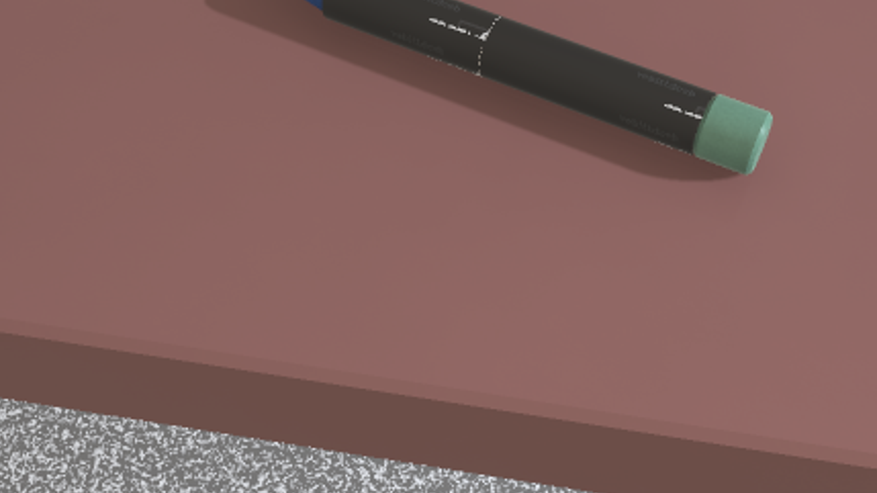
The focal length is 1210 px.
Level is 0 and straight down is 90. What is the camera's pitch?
Approx. 51°.

